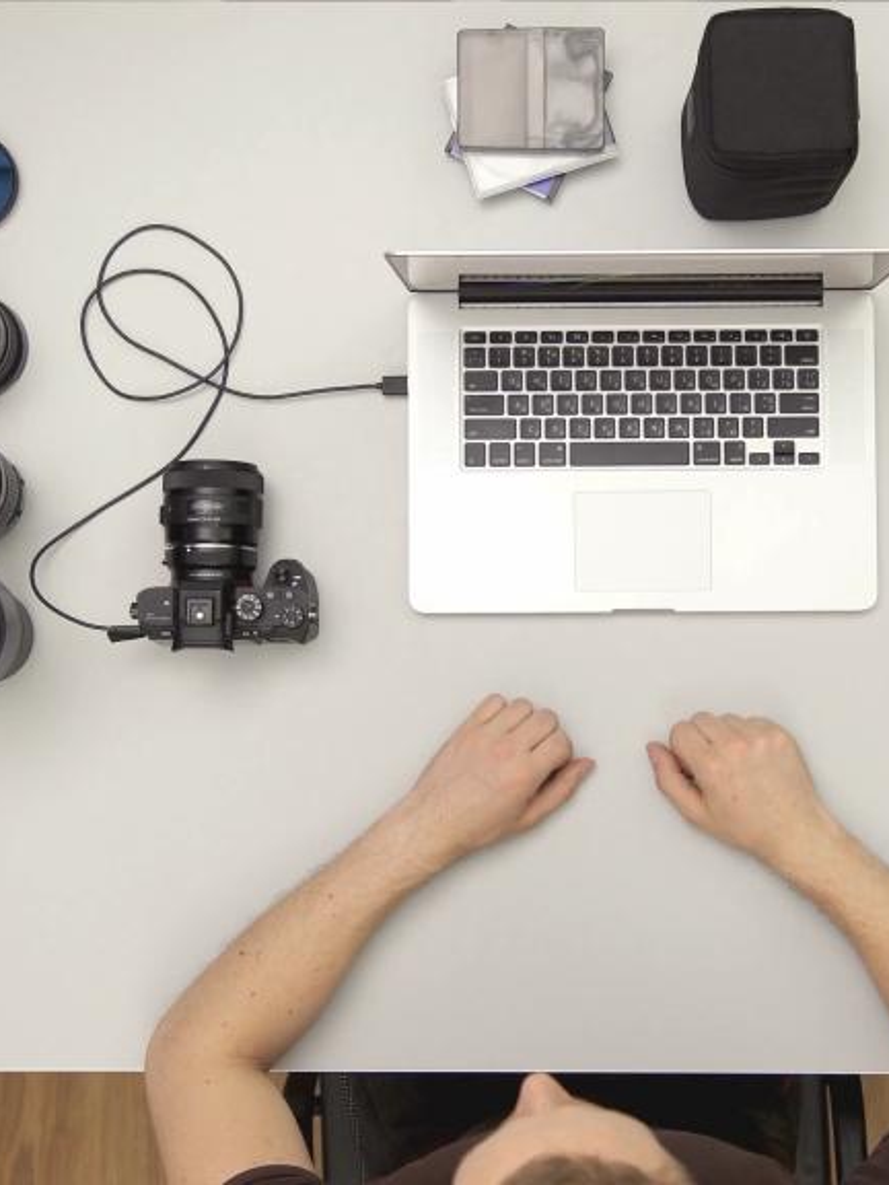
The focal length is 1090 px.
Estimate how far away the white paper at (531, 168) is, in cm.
111.0
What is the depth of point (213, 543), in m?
1.039
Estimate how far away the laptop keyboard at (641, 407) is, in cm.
110.2
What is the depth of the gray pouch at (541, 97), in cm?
110.1
